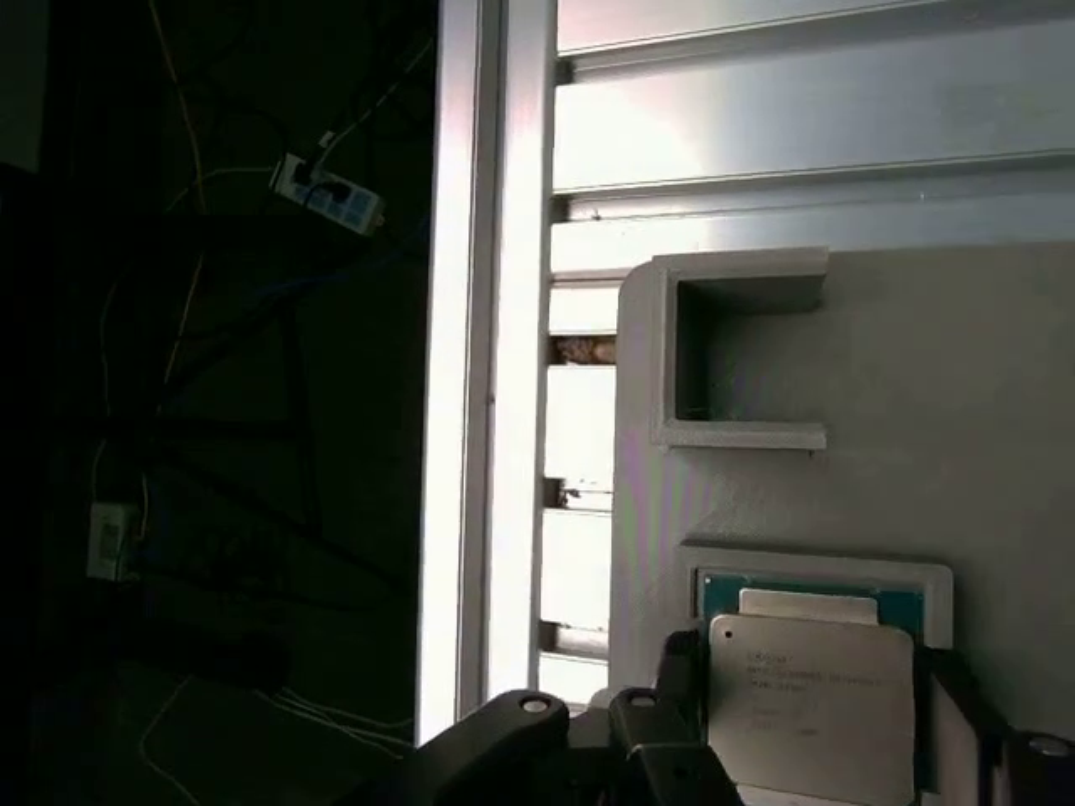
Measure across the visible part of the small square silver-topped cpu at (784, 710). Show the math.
Real span ≈ 3.6 cm
Edge pixels: (709, 710), (914, 710)
Span in pixels = 914 - 709 = 205 px
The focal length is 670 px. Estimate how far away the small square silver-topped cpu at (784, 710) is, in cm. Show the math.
Depth = focal length × real span / span in pixels = 670 × 3.6 / 205 = 11.8 cm
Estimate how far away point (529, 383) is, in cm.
15.6
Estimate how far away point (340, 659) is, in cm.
96.0
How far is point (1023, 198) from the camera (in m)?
0.118
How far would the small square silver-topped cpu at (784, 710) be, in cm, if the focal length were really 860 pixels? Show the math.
Depth = focal length × real span / span in pixels = 860 × 3.6 / 205 = 15.1 cm
